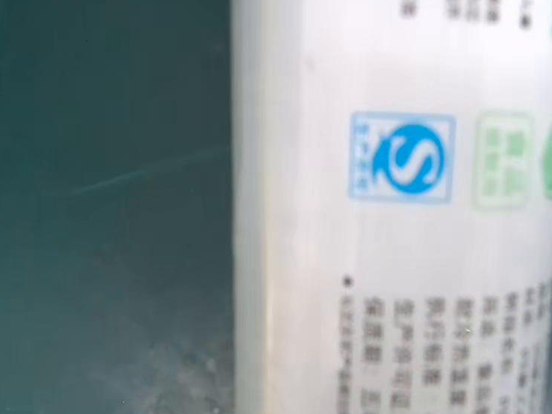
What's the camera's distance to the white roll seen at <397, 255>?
0.061 m
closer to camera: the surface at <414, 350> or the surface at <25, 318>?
The surface at <414, 350>
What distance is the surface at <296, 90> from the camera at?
0.063 m
